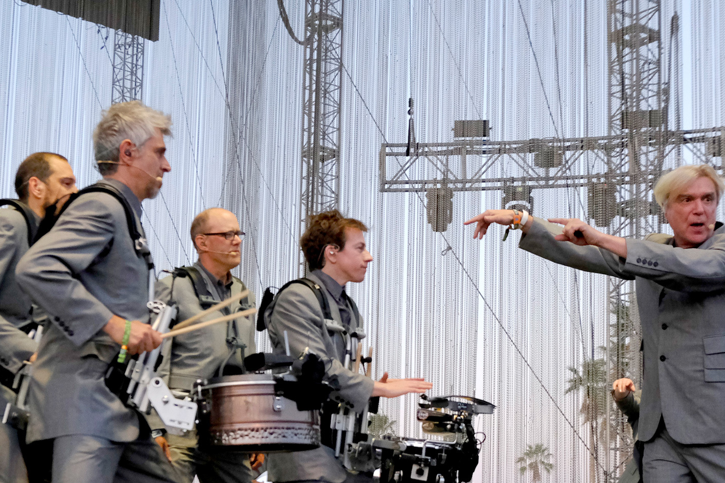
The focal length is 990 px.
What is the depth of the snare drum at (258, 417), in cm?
267.4
